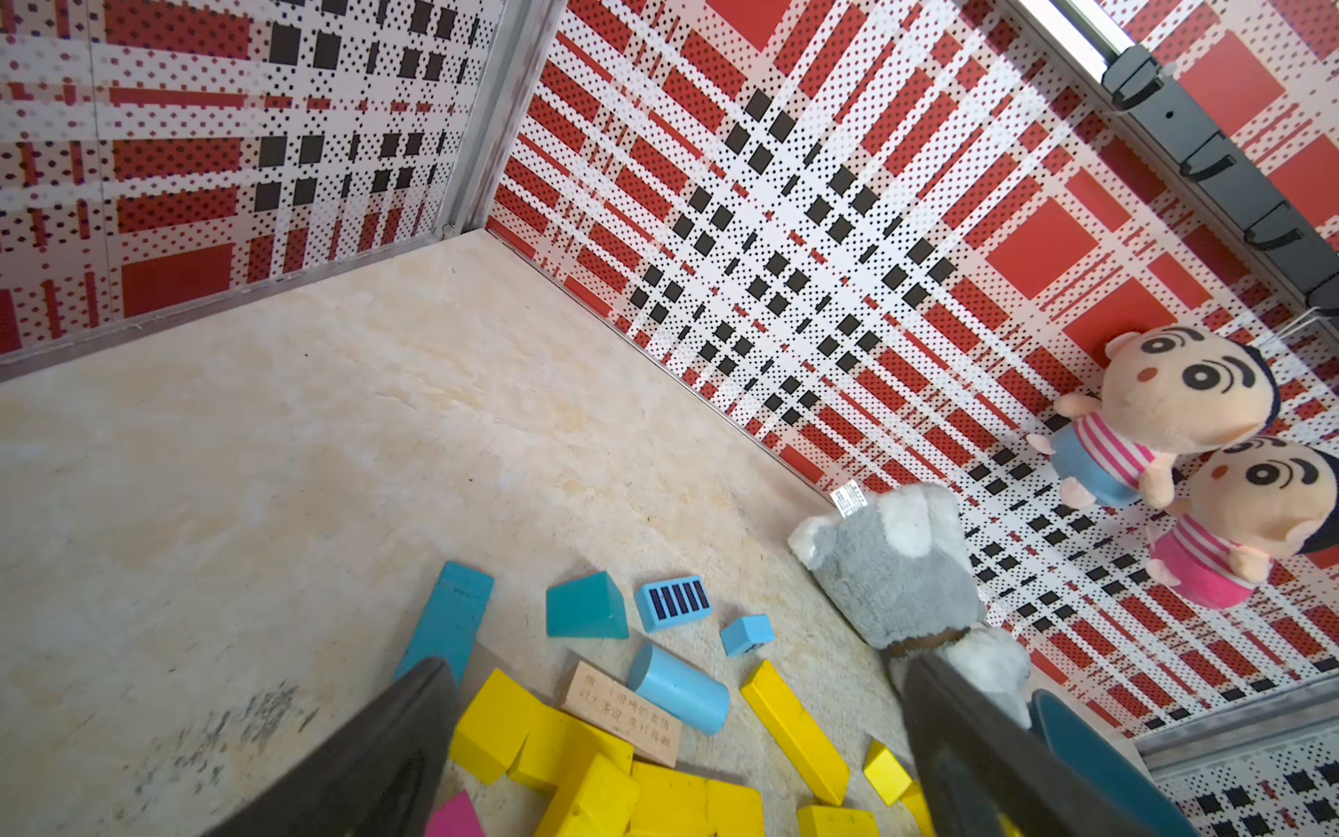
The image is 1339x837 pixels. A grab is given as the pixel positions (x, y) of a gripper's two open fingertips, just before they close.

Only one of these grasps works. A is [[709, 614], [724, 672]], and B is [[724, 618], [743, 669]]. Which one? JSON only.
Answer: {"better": "B", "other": "slips"}

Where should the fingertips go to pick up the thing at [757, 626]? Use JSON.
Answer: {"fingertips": [[732, 614], [749, 670]]}

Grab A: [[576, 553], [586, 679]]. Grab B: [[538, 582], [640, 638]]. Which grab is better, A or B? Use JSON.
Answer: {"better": "A", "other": "slips"}

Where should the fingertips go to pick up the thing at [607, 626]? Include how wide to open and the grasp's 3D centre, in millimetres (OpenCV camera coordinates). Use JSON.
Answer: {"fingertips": [[586, 555], [595, 678]], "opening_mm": 78, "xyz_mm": [-57, 122, 310]}

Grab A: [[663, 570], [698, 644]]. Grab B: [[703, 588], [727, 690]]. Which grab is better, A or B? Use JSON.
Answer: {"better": "A", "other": "slips"}

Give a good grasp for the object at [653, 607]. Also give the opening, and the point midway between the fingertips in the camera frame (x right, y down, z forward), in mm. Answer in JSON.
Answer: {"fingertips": [[658, 573], [684, 643]], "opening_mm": 51, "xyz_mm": [-4, 137, 355]}

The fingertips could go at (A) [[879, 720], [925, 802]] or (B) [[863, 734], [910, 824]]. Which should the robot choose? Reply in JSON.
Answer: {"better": "B", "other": "misses"}

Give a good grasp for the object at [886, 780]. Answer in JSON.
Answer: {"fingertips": [[860, 723], [907, 823]]}

